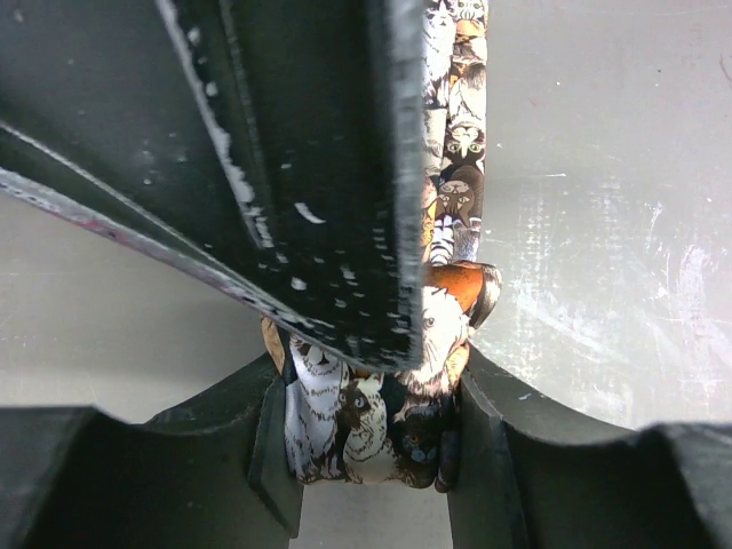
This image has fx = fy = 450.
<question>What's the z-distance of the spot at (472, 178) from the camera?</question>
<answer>The camera is 117 millimetres from the spot at (472, 178).</answer>
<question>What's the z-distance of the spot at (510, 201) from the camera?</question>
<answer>The camera is 157 millimetres from the spot at (510, 201).</answer>
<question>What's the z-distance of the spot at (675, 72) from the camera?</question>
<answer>The camera is 161 millimetres from the spot at (675, 72).</answer>
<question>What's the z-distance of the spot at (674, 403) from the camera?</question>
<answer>The camera is 147 millimetres from the spot at (674, 403).</answer>
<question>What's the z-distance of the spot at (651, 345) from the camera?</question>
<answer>The camera is 149 millimetres from the spot at (651, 345).</answer>
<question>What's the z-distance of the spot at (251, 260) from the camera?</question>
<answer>The camera is 66 millimetres from the spot at (251, 260).</answer>
